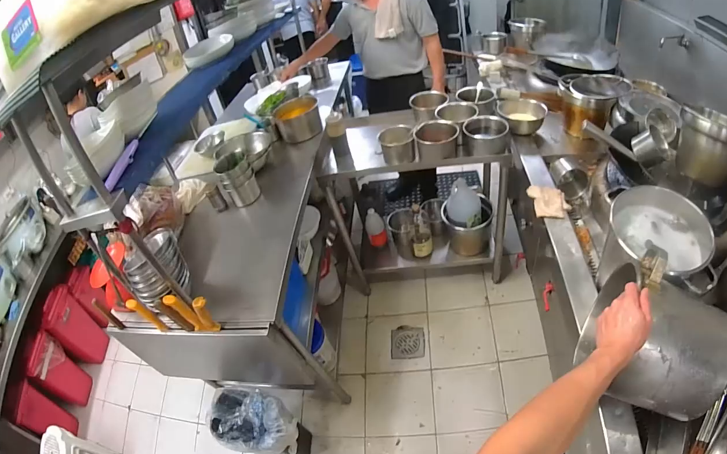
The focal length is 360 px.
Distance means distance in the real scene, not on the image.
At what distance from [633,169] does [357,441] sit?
1.473 m

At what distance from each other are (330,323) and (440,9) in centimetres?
235.9

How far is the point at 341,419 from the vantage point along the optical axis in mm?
1414

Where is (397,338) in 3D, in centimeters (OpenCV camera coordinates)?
(15.1, 53.5, 165.8)

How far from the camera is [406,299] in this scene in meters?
1.757

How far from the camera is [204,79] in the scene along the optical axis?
103.5 centimetres

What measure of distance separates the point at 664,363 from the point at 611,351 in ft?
0.480

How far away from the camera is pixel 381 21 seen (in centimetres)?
149.3

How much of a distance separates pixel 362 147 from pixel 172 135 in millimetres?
2602

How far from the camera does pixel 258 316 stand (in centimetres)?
86.3

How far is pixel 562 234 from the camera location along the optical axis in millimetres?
853

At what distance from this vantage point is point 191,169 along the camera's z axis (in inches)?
56.21

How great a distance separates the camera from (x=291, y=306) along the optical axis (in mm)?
1180

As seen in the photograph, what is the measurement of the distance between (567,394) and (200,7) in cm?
349.3

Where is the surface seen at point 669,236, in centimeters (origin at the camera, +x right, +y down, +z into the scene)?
(68.4, 1.2, 59.6)

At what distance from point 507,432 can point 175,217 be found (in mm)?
1194

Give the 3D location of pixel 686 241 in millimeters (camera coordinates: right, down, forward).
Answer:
(725, 24, 573)

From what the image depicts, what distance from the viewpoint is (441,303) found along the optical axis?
67.38 inches
